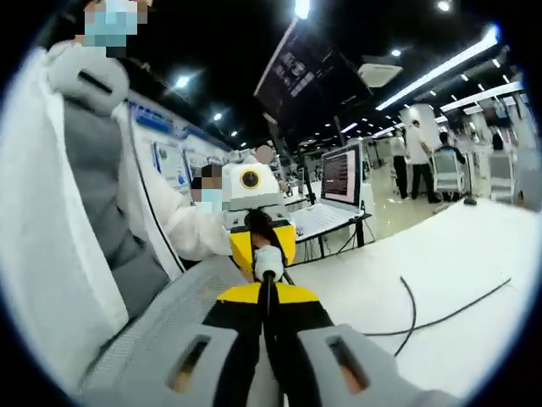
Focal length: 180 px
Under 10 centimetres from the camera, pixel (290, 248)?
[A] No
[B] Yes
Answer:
[A]
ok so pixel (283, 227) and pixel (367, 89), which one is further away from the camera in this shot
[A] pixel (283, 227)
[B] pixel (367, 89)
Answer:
[B]
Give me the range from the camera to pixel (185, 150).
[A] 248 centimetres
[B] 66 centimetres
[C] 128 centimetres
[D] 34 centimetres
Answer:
[A]
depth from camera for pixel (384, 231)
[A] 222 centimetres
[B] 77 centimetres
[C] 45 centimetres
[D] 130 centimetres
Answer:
[A]
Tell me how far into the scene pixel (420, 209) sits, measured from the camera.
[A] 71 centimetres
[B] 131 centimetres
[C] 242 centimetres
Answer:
[C]
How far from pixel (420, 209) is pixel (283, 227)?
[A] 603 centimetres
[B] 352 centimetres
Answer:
[B]
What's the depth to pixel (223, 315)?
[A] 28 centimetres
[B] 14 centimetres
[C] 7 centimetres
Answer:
[C]
